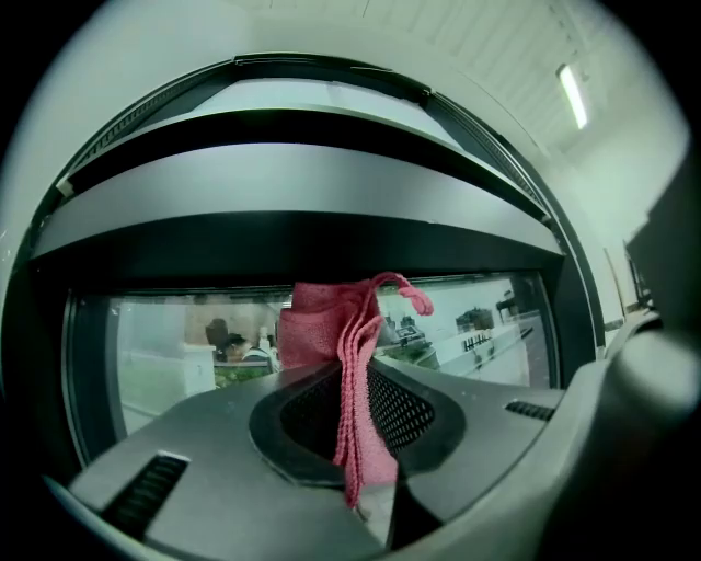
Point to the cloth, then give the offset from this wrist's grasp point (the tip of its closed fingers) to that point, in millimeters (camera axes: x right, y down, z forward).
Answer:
[353,363], offset (-8, 0, -13)

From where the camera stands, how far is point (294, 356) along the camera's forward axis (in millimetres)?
103

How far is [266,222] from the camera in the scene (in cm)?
7.2

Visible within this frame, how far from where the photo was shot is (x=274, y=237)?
83mm

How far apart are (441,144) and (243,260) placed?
0.186 m

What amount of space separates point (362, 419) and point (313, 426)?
0.122ft

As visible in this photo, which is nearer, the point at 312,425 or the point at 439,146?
the point at 312,425

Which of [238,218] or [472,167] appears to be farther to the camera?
[472,167]

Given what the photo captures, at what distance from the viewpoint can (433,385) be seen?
58 millimetres

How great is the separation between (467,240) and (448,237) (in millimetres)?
23

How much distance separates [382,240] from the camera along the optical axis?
0.334ft

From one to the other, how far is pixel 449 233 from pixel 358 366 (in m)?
0.107

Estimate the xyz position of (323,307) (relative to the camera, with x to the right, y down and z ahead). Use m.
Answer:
(-0.019, 0.019, 0.104)

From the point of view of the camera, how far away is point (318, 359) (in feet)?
0.330

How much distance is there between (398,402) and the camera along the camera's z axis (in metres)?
0.066

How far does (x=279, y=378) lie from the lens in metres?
0.068

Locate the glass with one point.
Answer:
[165,352]

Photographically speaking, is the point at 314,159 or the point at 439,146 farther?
the point at 439,146

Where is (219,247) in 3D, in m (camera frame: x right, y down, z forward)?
(-0.078, -0.018, 0.081)
